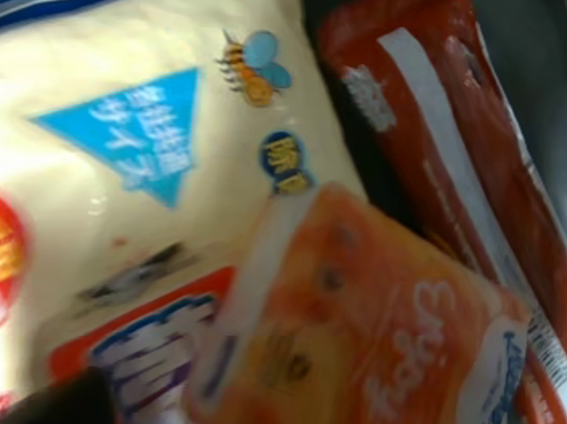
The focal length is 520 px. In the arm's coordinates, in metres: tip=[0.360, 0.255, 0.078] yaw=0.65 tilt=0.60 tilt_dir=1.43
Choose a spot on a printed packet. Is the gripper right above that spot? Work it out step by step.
Printed packet: at (403, 52)
Where the gripper would land: (337, 393)
Error right in the picture: about 0.038 m
Error up in the picture: about 0.077 m
Picture right, in the arm's axes = (cos(yaw), sin(yaw)) = (cos(0.65), sin(0.65)) = (0.796, 0.605)
Picture up, in the arm's axes = (-sin(yaw), cos(yaw)) = (-0.605, 0.796)
Move = error right * picture right + error up * picture up = 0.038 * (0.796, 0.605) + 0.077 * (-0.605, 0.796) = (-0.016, 0.084) m
Target = tip + move = (0.360, 0.255) + (-0.016, 0.084) = (0.344, 0.339) m
Distance to move = sqrt((-0.016)^2 + 0.084^2) = 0.086 m
Lined up (within 0.02 m)? 0.086 >= 0.02, so no
